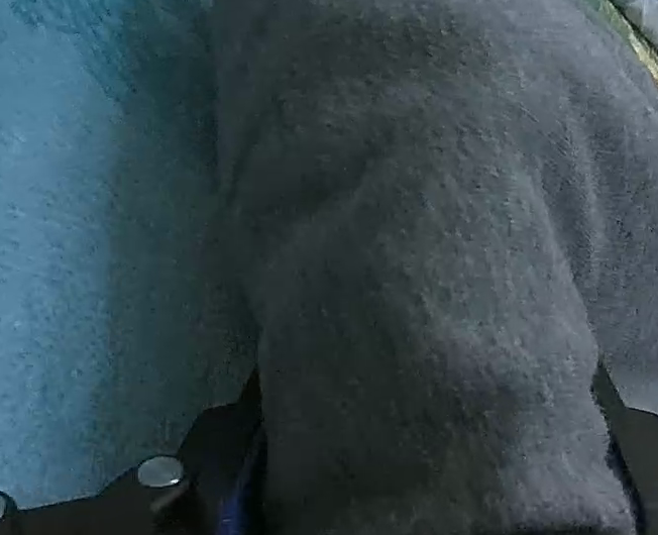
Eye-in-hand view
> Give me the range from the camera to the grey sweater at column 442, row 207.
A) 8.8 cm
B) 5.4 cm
A) 8.8 cm
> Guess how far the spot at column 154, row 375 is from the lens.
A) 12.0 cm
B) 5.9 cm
A) 12.0 cm
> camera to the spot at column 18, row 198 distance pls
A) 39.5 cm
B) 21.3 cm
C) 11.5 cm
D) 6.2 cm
C) 11.5 cm
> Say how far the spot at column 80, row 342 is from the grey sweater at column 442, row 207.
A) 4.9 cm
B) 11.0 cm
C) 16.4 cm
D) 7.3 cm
D) 7.3 cm
